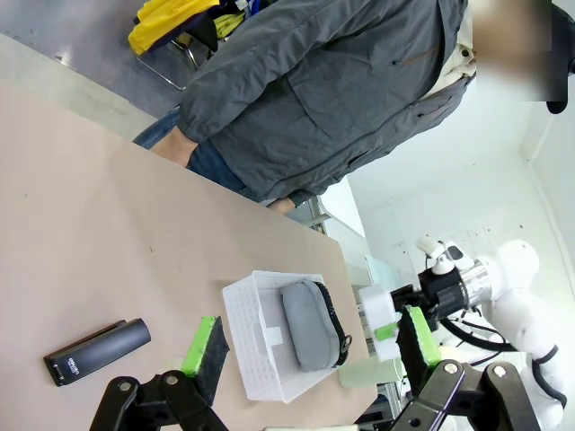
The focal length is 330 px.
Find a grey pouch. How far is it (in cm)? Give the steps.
Location: (305, 313)
Edge pixels: (290, 331), (338, 318)
Apparent size = sqrt((338 - 290)^2 + (331 - 318)^2) = 50 px
Real size: about 10.5 cm
Distance = focal length * real size / apparent size = 330 * 10.5 / 50 = 69.3 cm
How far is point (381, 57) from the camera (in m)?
0.514
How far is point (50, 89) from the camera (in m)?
1.134
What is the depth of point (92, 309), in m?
0.314
